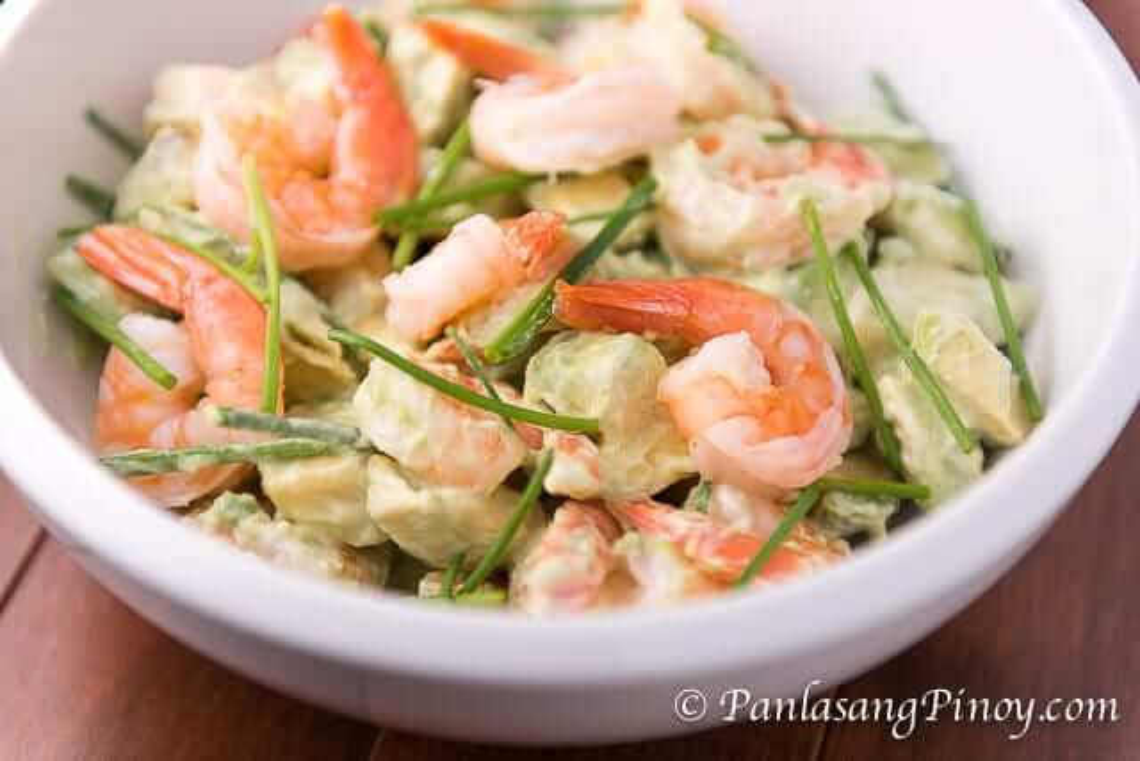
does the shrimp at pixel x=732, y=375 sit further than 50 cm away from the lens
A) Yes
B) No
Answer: B)
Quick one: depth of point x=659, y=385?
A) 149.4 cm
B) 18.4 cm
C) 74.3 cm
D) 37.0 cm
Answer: D)
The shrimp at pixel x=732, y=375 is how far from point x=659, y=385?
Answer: 1.5 cm
